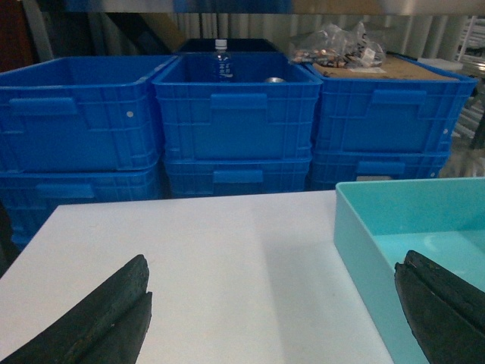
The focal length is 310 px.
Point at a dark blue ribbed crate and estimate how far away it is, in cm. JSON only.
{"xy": [362, 115], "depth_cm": 63.9}
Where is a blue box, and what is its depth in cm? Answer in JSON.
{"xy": [245, 119], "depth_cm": 58.9}
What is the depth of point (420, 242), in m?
0.487
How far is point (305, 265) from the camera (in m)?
0.448
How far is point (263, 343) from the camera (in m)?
0.341
